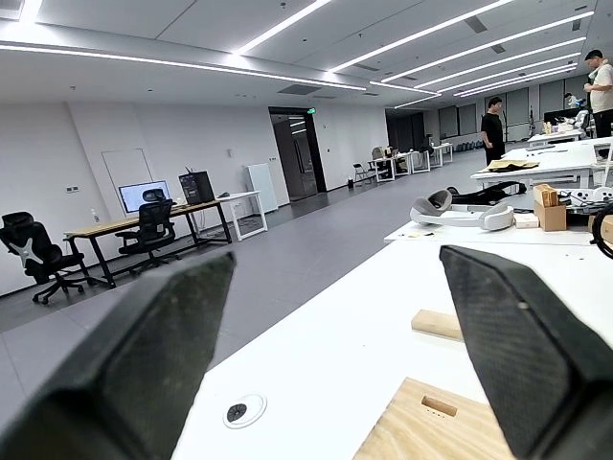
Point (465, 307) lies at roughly 8 centimeters from the camera.
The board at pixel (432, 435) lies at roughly 29 centimeters from the camera.
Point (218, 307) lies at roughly 8 centimeters from the camera.
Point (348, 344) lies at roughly 49 centimeters from the camera.
